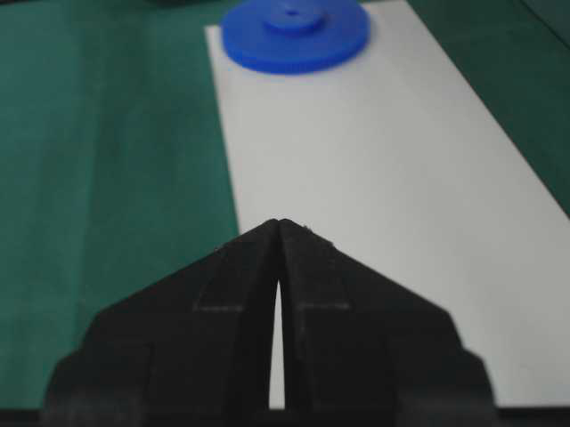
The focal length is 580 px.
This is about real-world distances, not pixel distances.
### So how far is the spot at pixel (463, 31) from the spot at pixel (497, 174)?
approx. 0.20 m

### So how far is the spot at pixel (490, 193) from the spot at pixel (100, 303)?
approx. 0.28 m

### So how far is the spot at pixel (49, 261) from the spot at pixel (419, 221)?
approx. 0.26 m

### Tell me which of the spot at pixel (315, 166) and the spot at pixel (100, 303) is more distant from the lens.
the spot at pixel (315, 166)

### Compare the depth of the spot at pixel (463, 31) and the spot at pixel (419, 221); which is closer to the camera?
the spot at pixel (419, 221)

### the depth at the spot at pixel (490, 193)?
approx. 0.41 m

